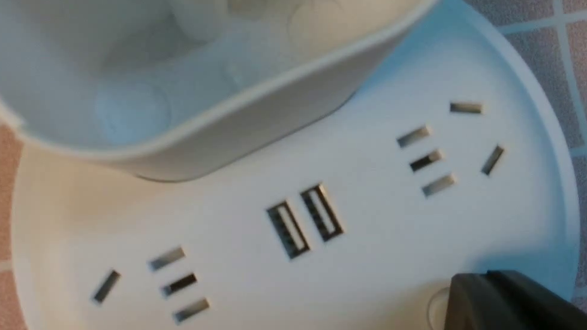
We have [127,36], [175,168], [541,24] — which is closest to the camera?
[175,168]

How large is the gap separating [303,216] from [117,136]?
43 mm

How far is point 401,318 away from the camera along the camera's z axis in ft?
0.374

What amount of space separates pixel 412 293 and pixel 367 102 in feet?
0.137

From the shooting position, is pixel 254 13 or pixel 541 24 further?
pixel 541 24

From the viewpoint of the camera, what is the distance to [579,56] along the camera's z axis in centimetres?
15.1

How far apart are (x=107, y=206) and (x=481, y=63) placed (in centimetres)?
8.6

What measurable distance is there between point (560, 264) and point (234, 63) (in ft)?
0.276

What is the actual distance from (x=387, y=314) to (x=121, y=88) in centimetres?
7.4

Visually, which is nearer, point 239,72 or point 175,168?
point 175,168

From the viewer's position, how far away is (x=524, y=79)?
122 mm

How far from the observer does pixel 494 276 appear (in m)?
0.113

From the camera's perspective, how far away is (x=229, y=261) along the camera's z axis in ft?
0.367

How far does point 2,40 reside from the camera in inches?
3.12

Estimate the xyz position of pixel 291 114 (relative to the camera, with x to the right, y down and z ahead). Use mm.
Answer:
(0, -9, 99)

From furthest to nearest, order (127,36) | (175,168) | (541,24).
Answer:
(541,24)
(127,36)
(175,168)

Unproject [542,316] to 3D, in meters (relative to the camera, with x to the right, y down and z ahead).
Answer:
(0.044, 0.027, 0.096)

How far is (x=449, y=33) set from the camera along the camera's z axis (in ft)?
0.391

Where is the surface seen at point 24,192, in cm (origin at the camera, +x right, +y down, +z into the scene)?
(-5.7, 0.6, 11.4)

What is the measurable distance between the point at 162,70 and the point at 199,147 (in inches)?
1.42

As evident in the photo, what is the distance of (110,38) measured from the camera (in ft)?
0.370

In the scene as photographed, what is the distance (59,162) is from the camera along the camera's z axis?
11.3cm
